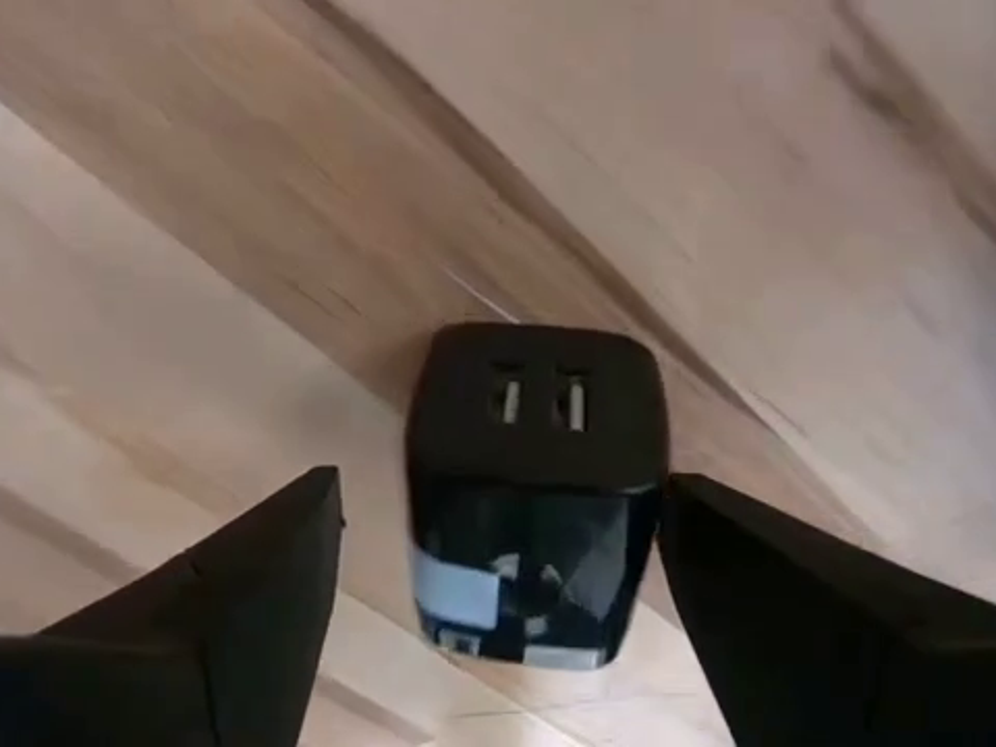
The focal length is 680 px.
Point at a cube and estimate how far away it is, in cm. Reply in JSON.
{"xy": [536, 488], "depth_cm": 8.5}
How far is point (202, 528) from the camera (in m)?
0.149
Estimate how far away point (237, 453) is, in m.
0.131
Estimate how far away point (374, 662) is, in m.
0.176
